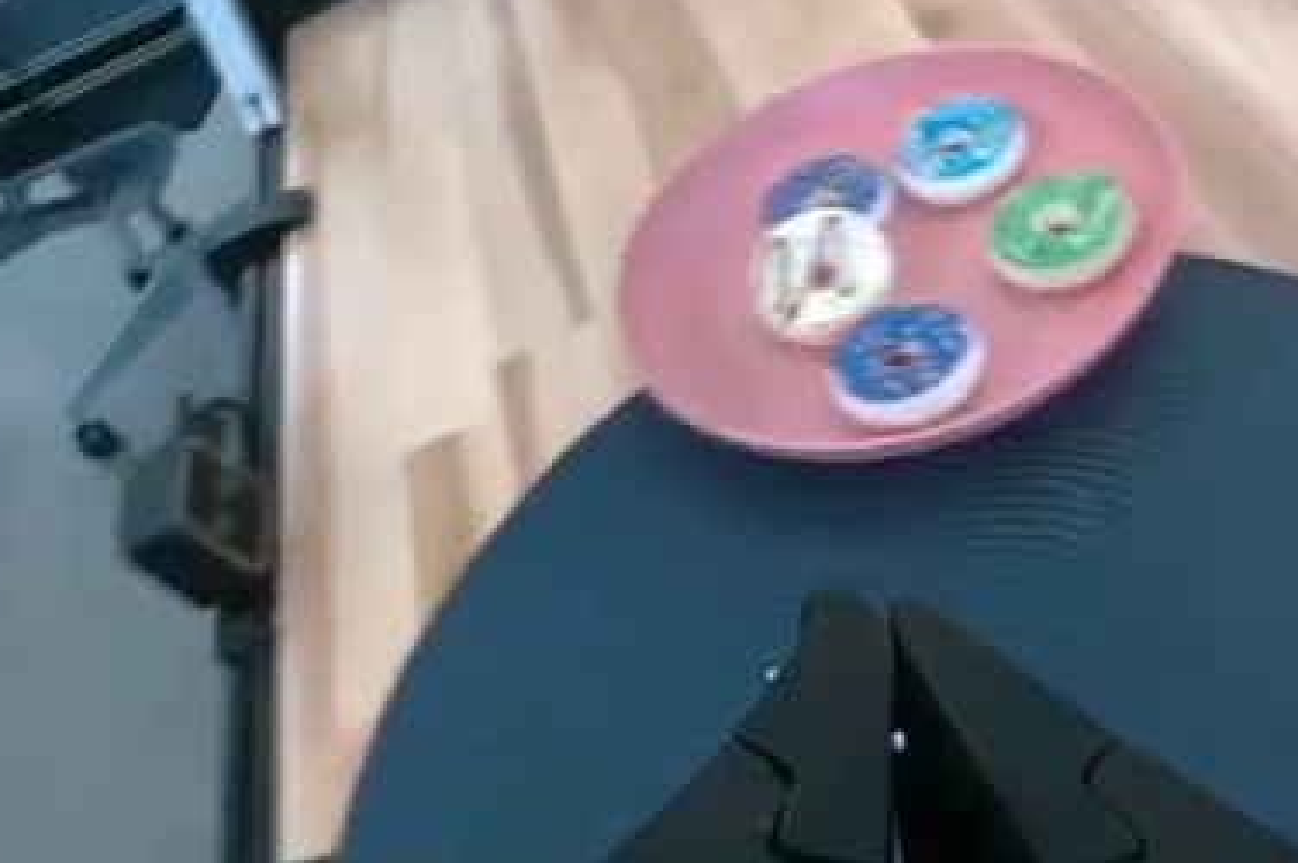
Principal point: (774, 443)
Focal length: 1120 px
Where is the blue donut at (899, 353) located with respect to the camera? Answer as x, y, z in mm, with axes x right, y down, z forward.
(41, -30, 363)

